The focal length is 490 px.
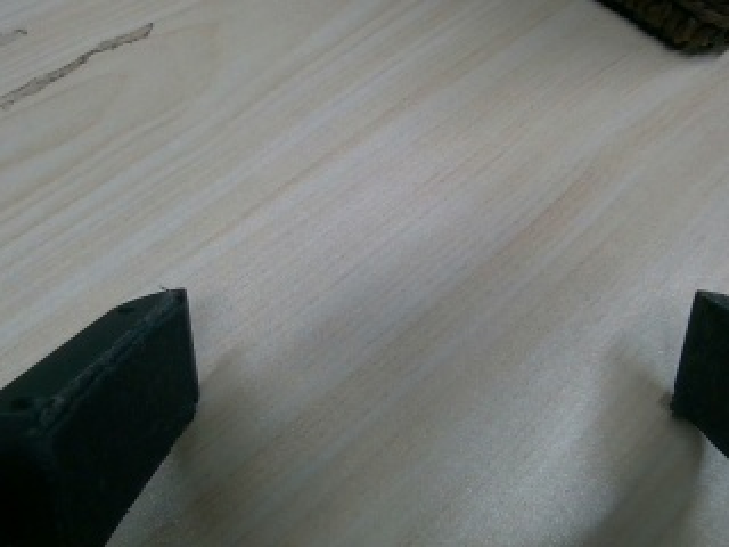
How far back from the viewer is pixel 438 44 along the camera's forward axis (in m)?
0.144

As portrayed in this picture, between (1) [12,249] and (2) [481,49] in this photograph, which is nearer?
(1) [12,249]

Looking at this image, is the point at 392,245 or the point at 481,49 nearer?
the point at 392,245

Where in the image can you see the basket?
(695, 19)

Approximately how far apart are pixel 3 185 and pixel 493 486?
133 mm

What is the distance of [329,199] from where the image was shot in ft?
0.392

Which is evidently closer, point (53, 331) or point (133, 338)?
point (133, 338)

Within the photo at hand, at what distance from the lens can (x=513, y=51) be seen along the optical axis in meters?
0.142

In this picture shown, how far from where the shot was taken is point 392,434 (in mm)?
94

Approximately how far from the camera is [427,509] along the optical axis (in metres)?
0.087

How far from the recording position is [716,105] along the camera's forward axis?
0.129 meters

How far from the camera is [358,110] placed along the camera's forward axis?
0.436 ft

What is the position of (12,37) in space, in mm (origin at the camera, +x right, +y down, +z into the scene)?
(-105, -70, 152)

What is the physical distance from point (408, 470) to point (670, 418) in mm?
52

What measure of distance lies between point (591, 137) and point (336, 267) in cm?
7.5

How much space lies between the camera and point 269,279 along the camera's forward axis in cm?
11.0

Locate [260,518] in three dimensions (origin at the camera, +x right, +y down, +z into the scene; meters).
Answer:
(-0.018, 0.043, 0.088)
